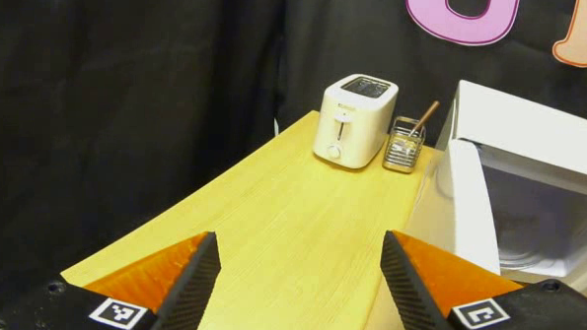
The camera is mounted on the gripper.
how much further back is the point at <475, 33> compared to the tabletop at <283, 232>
10.0 cm
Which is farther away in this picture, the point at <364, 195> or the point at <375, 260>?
The point at <364, 195>
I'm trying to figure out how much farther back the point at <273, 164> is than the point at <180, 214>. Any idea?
15.1 cm
